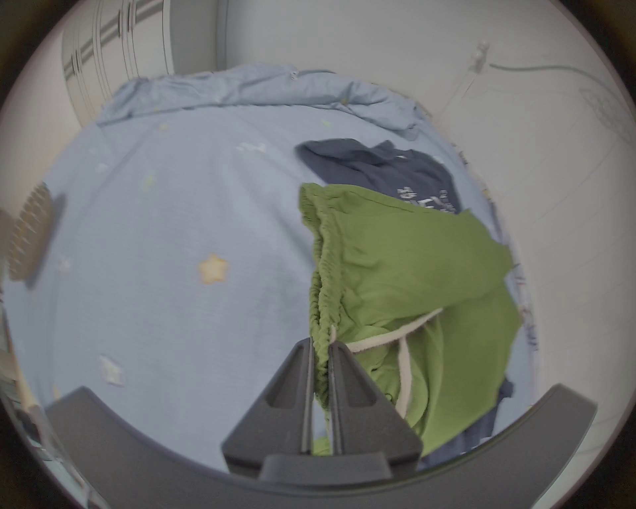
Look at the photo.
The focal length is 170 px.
**How far from the camera would you say the spot at (x=211, y=324) is?**
15.3 centimetres.

**From this vantage point, how far off is the spot at (x=217, y=281)?**
17.3 centimetres.

**How much distance separates the camera from the spot at (x=431, y=197)?**
29.6 centimetres.

**Tell me how far into the scene the spot at (x=450, y=163) sits, measured from the camera.**
44.3 centimetres.

**Tell me the distance from the camera to the spot at (x=346, y=132).**
37.3 centimetres.

**The spot at (x=192, y=217) is how far from the camera?**
19.7 centimetres.

